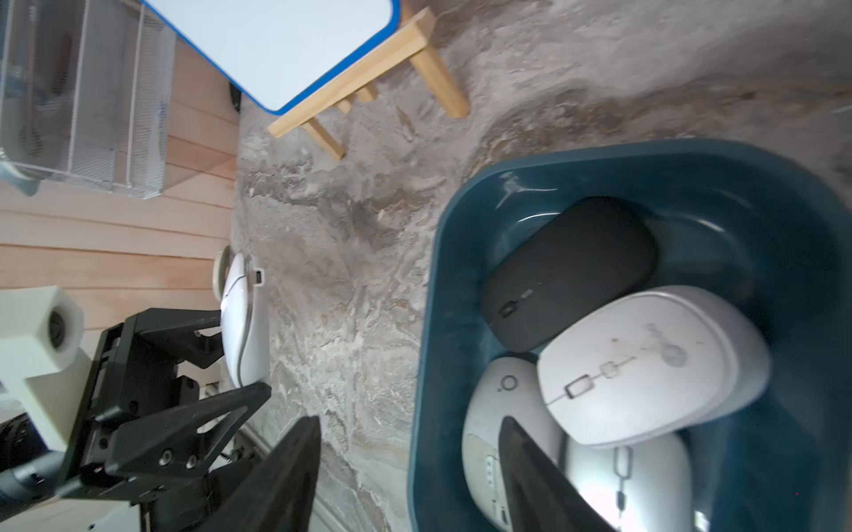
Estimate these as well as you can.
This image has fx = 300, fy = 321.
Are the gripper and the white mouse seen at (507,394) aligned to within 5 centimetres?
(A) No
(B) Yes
A
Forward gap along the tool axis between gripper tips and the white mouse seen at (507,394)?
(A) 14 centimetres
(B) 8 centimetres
B
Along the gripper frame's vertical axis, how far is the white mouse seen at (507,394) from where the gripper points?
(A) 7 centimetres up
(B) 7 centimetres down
B
